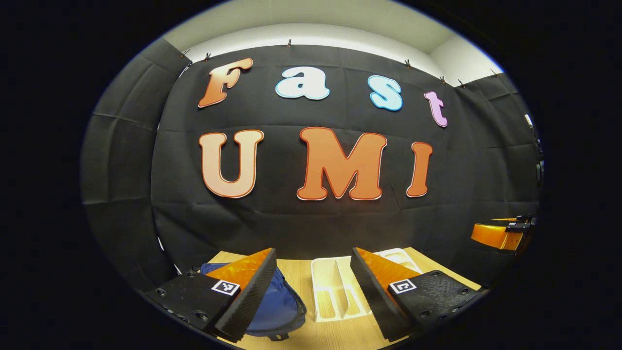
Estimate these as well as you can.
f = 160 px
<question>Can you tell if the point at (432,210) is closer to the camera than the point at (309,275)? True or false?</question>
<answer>false</answer>
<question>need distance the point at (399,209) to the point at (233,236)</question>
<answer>77.6 centimetres</answer>
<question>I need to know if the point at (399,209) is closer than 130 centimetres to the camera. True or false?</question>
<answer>true</answer>
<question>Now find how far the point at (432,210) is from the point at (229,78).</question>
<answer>131.9 centimetres</answer>
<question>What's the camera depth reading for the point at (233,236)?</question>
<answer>61.7 centimetres</answer>
